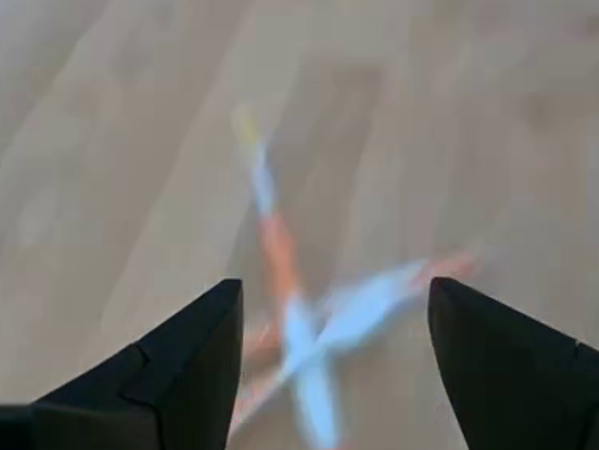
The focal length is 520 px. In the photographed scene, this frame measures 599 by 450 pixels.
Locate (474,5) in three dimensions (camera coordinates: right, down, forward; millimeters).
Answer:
(110, -139, 322)

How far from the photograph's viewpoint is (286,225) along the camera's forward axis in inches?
9.73

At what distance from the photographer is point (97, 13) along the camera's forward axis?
0.328 meters

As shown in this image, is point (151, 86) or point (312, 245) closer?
point (312, 245)

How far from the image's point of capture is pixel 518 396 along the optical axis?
74mm

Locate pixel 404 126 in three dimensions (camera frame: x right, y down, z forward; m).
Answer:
(0.056, -0.053, 0.275)

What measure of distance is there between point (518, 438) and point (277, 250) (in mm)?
172

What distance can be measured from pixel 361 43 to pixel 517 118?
0.100 meters

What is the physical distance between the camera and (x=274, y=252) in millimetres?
240

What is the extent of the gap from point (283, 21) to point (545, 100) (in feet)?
0.529

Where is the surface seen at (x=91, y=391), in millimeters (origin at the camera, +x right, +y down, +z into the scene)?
(-25, 20, 61)

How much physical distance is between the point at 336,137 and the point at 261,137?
0.040m

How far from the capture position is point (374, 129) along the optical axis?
27.5 cm

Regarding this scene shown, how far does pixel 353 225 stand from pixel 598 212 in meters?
0.117

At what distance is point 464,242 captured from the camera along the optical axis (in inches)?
9.48

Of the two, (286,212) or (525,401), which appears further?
(286,212)

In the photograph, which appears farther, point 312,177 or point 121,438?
point 312,177

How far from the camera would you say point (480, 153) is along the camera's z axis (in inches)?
10.46

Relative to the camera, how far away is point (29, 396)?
0.690 feet

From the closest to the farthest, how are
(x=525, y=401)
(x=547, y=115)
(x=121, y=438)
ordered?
(x=121, y=438) → (x=525, y=401) → (x=547, y=115)

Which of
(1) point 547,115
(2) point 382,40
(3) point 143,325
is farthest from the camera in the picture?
(2) point 382,40

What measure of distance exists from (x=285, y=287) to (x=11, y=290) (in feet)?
0.414

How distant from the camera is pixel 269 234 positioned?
0.803 ft
